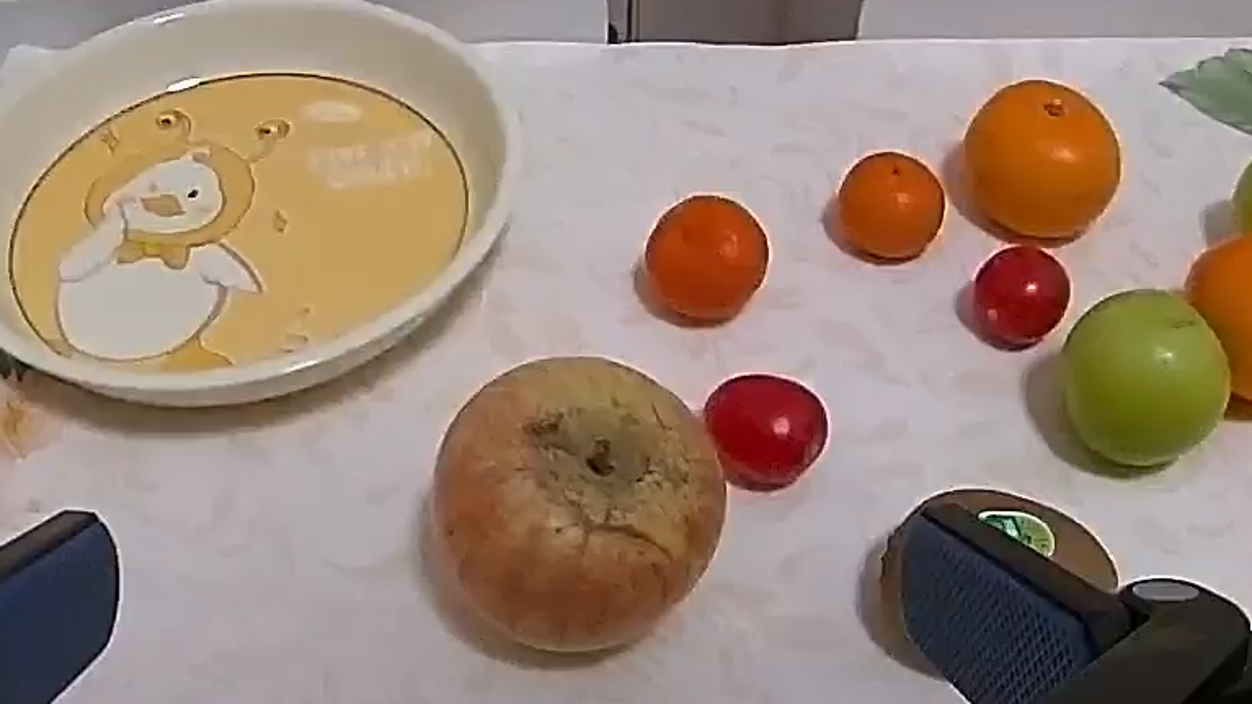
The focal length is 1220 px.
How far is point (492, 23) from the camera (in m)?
0.482
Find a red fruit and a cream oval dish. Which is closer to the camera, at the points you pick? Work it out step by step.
Red fruit: pixel (766, 427), depth ≈ 32.8 cm
Cream oval dish: pixel (221, 198), depth ≈ 42.7 cm
Depths: 32.8 < 42.7
Answer: red fruit
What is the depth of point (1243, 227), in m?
0.380
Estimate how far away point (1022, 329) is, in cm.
36.2
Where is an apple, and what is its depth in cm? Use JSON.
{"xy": [1146, 383], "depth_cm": 30.8}
